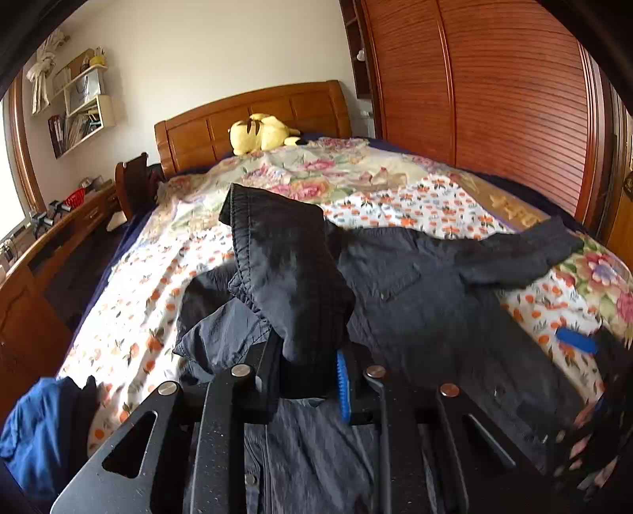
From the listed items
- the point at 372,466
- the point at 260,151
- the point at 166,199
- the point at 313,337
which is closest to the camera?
the point at 313,337

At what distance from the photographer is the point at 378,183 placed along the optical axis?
759 millimetres

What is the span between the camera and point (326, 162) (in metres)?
1.063

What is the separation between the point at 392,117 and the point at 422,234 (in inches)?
43.34

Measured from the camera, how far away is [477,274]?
13.03 inches

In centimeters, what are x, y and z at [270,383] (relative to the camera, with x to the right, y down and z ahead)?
(-1.4, 4.0, 7.8)

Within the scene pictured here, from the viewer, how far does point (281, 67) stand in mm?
1214

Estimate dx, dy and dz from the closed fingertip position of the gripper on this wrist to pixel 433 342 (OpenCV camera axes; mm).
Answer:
(163, 61, 151)

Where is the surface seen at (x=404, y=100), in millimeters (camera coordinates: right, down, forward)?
(494, -876, 974)

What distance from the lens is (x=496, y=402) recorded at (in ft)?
0.590

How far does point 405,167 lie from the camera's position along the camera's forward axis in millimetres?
778

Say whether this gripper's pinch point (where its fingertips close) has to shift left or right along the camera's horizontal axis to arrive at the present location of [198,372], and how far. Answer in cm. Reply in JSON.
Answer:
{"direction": "left", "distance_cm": 15.0}

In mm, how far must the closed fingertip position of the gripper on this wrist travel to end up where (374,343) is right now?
201

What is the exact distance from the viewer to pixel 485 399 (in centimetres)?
18.9

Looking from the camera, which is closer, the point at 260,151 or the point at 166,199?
the point at 166,199

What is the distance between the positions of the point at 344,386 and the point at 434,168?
33.56 inches

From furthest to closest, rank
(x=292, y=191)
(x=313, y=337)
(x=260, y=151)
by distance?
(x=260, y=151) → (x=292, y=191) → (x=313, y=337)

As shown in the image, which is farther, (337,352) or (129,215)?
(129,215)

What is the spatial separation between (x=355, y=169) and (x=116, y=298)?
0.946 m

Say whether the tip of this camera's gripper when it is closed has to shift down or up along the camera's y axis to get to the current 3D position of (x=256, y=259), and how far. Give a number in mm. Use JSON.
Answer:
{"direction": "up", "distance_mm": 39}

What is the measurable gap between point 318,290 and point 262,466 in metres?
0.225

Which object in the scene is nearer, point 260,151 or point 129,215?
point 129,215

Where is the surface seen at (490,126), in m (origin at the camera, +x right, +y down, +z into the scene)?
(0.637, -0.504, 0.569)

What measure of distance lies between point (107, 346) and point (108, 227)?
1.112m

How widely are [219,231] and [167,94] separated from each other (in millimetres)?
1333

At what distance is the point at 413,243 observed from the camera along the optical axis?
1.464 feet

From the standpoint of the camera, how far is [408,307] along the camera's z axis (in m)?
0.349
